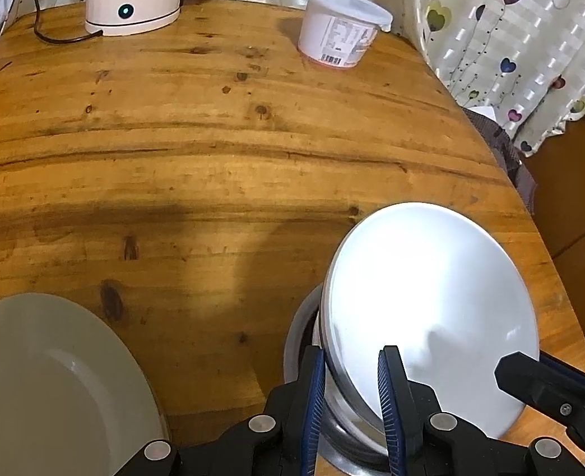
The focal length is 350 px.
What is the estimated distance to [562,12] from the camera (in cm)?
51.4

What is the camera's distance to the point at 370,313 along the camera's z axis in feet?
0.50

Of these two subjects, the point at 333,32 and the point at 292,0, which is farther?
the point at 292,0

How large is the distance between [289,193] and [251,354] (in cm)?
13.1

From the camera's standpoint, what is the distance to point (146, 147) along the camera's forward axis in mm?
265

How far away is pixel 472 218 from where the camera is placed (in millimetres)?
321

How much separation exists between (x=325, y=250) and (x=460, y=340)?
0.398 feet

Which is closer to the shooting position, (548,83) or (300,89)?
(300,89)

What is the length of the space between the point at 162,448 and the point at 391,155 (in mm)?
332

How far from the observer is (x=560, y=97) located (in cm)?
67.4

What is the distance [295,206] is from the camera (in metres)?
0.27

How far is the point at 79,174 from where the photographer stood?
0.23m

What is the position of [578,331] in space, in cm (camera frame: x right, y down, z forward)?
(31.7, 9.9, 27.6)

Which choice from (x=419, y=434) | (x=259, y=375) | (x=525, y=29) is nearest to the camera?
(x=419, y=434)

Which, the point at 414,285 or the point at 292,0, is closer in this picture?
the point at 414,285

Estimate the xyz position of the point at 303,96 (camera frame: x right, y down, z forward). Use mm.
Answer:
(8, -156, 358)

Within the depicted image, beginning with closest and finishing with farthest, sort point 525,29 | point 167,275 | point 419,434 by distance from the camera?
1. point 419,434
2. point 167,275
3. point 525,29

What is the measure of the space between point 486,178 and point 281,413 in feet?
1.31

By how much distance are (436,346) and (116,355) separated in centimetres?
16.2

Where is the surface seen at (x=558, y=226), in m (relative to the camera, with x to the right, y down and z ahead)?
(0.803, -0.055, 0.825)

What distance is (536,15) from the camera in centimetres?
56.7

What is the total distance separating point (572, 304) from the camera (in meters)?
0.78

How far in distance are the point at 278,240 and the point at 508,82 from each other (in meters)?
0.91
